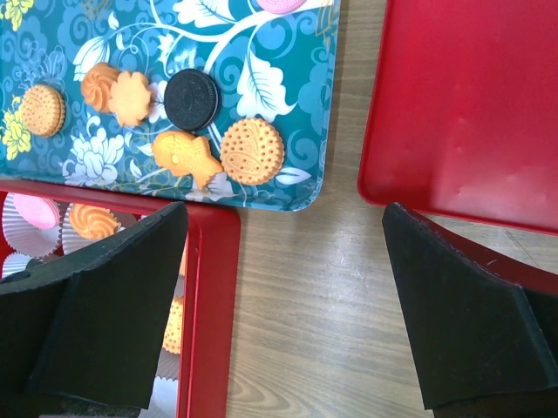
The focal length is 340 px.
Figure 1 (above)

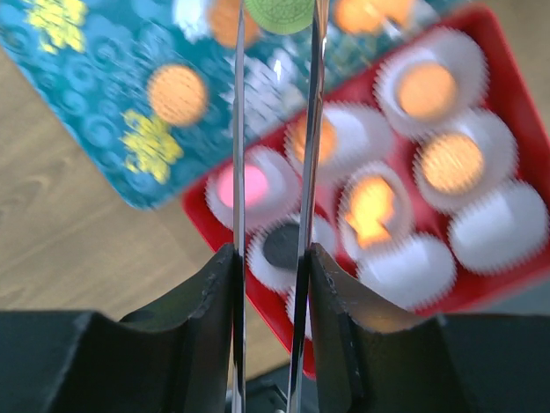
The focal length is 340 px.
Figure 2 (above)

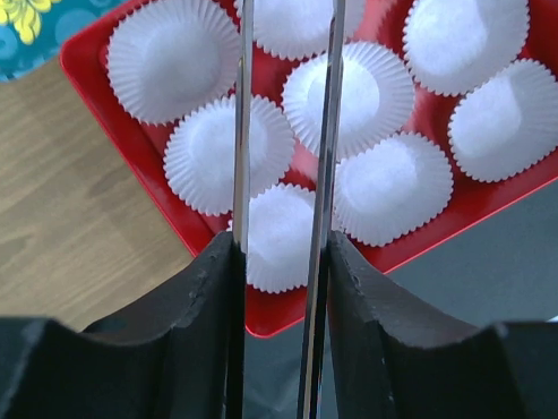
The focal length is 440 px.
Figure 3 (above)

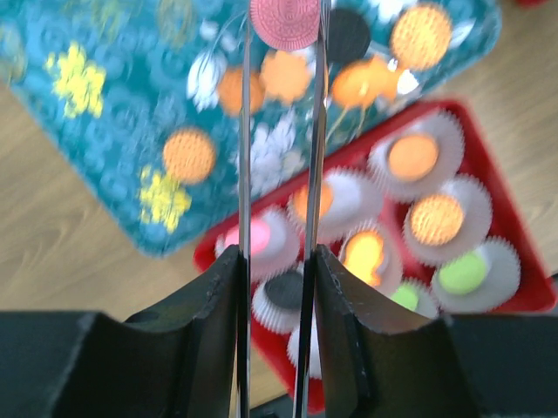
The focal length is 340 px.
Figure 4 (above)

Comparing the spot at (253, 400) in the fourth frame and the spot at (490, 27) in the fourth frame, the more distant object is the spot at (253, 400) in the fourth frame.
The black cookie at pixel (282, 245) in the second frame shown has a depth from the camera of 314 millimetres.
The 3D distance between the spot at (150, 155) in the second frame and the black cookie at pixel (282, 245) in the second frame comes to 146 millimetres.
